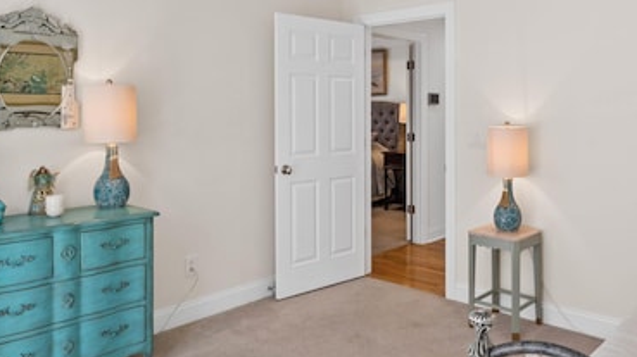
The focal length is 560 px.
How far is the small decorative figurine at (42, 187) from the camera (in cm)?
292.4
